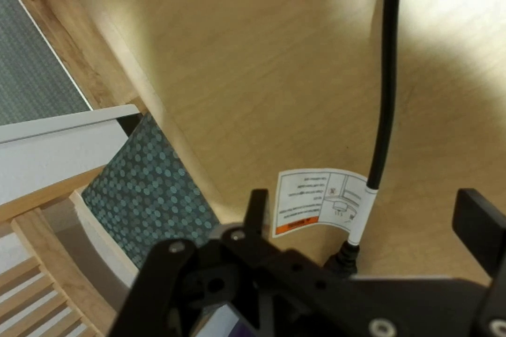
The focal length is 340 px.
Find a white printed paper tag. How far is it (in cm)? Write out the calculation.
Position in the image: (319, 192)
Edge pixels: (275, 203), (360, 201)
Apparent size = √((360 - 275)² + (203 - 201)²) = 85 px
True size ≈ 6.1 cm
Depth = focal length · true size / apparent size = 340 · 6.1 / 85 = 24.4 cm
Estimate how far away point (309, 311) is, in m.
0.079
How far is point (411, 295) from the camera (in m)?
0.090
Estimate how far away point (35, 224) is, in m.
0.686
